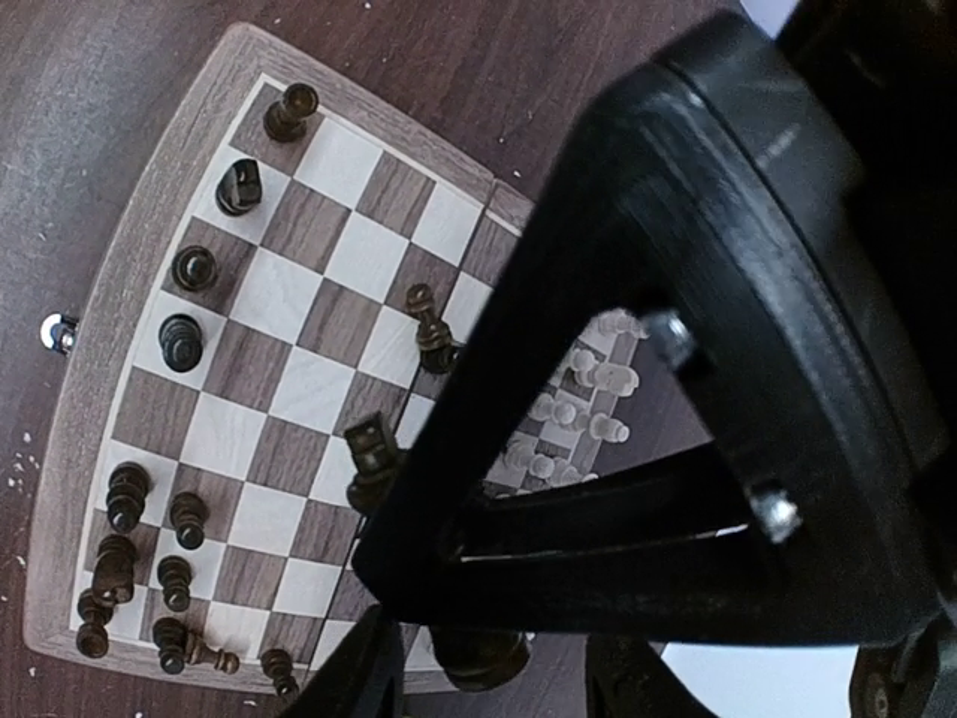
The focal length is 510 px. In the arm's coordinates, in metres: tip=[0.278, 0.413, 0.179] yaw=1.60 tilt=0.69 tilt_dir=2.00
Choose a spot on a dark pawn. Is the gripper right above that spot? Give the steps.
Dark pawn: at (284, 120)
Spot straight below the gripper: (494, 627)
Offset right in the picture ≈ -0.002 m
Offset up in the picture ≈ 0.130 m
Picture right, in the arm's axes = (cos(yaw), sin(yaw)) = (cos(1.60), sin(1.60)) = (-0.029, 1.000)
Picture up, in the arm's axes = (-sin(yaw), cos(yaw)) = (-1.000, -0.029)
Move = offset right * picture right + offset up * picture up = -0.002 * (-0.029, 1.000) + 0.130 * (-1.000, -0.029) = (-0.130, -0.006) m
Target = tip + move = (0.278, 0.413) + (-0.130, -0.006) = (0.148, 0.407) m
Length of the move = sqrt((-0.130)^2 + (-0.006)^2) = 0.130 m
Lined up (within 0.02 m)? 0.130 >= 0.02, so no
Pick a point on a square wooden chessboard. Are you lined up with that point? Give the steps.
Square wooden chessboard: at (374, 208)
Spot straight below the gripper: (494, 627)
Offset right in the picture ≈ 0.041 m (measured parallel to the ground, though from here the point appears left of the landing spot)
Offset up in the picture ≈ 0.098 m
Picture right, in the arm's axes = (cos(yaw), sin(yaw)) = (cos(1.60), sin(1.60)) = (-0.029, 1.000)
Picture up, in the arm's axes = (-sin(yaw), cos(yaw)) = (-1.000, -0.029)
Move = offset right * picture right + offset up * picture up = 0.041 * (-0.029, 1.000) + 0.098 * (-1.000, -0.029) = (-0.099, 0.038) m
Target = tip + move = (0.278, 0.413) + (-0.099, 0.038) = (0.179, 0.451) m
Length of the move = sqrt((-0.099)^2 + 0.038^2) = 0.106 m
Lined up (within 0.02 m)? 0.106 >= 0.02, so no
